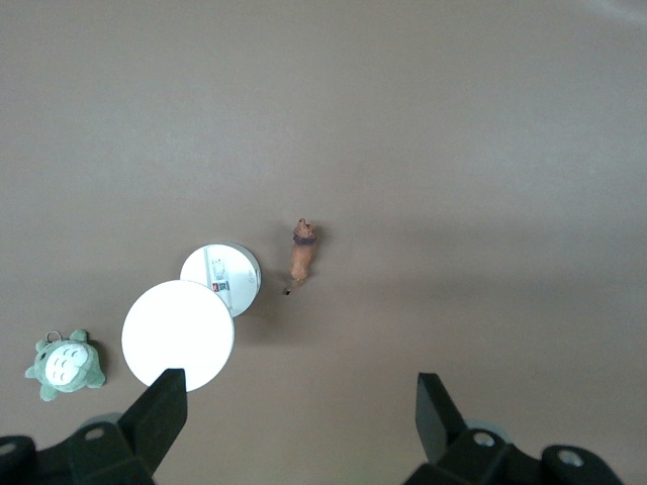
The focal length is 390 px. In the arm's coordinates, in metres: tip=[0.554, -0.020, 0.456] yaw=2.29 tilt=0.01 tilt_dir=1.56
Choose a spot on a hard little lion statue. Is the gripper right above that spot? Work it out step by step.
Hard little lion statue: pixel (304, 248)
Where the gripper would land: (319, 259)
Error right in the picture ≈ -0.019 m
Error up in the picture ≈ 0.024 m
Picture right, in the arm's axes = (cos(yaw), sin(yaw)) = (cos(2.29), sin(2.29)) = (-0.659, 0.752)
Picture up, in the arm's axes = (-sin(yaw), cos(yaw)) = (-0.752, -0.659)
Move = error right × picture right + error up × picture up = -0.019 × (-0.659, 0.752) + 0.024 × (-0.752, -0.659) = (-0.006, -0.030) m
Goal = tip + move = (0.554, -0.020) + (-0.006, -0.030) = (0.548, -0.050) m
Length of the move = √((-0.006)² + (-0.030)²) = 0.031 m
Lined up (within 0.02 m)? 0.031 ≥ 0.02, so no
